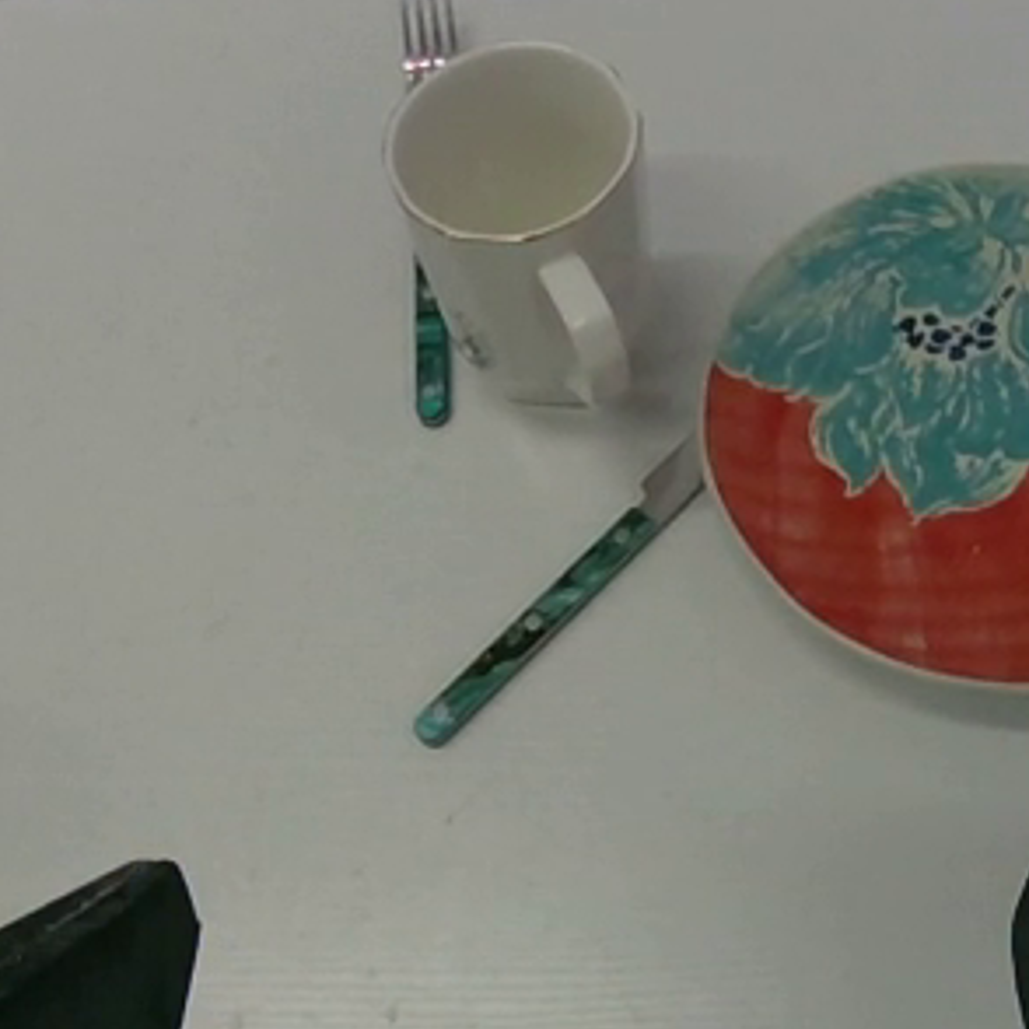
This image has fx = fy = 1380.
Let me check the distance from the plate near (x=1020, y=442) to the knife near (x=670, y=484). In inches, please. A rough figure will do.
The distance of the plate near (x=1020, y=442) from the knife near (x=670, y=484) is about 5 inches.

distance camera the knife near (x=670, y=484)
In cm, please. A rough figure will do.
Measured from the camera, the knife near (x=670, y=484) is 51 centimetres away.

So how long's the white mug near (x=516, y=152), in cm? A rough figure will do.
The actual length of the white mug near (x=516, y=152) is close to 12 centimetres.

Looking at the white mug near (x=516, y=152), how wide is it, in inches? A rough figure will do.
The breadth of the white mug near (x=516, y=152) is about 3 inches.

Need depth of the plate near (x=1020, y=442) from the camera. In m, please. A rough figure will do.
In camera coordinates, the plate near (x=1020, y=442) has a depth of 0.49 metres.

